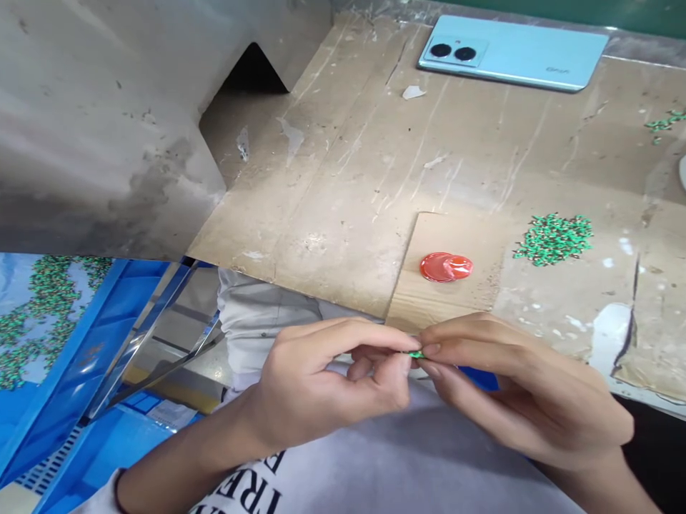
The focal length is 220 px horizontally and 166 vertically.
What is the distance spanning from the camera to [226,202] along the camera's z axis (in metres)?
0.23

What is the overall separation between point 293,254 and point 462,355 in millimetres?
171

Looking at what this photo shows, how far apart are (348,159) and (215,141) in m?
0.15

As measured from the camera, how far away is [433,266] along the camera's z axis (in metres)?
0.21

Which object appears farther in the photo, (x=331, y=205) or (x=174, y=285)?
(x=174, y=285)

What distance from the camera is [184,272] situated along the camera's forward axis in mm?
440

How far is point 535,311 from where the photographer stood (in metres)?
0.24

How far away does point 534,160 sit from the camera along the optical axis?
0.820 ft

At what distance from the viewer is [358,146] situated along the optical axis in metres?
0.24

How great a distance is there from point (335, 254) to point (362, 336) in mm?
122

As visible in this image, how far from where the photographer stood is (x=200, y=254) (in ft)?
0.74

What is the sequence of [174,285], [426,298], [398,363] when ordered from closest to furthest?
[398,363]
[426,298]
[174,285]

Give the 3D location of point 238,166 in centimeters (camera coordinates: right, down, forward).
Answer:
(-11.6, -13.3, 23.5)

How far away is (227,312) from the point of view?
385mm

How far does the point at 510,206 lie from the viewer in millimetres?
246

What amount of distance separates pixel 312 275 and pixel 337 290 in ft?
0.11

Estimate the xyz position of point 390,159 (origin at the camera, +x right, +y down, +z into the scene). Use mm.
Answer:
(47, -134, 244)

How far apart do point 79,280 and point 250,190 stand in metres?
0.58

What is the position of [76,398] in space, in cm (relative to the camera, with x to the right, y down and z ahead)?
(-55.9, 39.5, 38.9)

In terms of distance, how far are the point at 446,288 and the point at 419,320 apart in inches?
1.93

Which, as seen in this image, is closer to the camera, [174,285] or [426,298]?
[426,298]

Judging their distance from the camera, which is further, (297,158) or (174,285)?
(174,285)

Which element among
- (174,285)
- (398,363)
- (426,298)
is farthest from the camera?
(174,285)
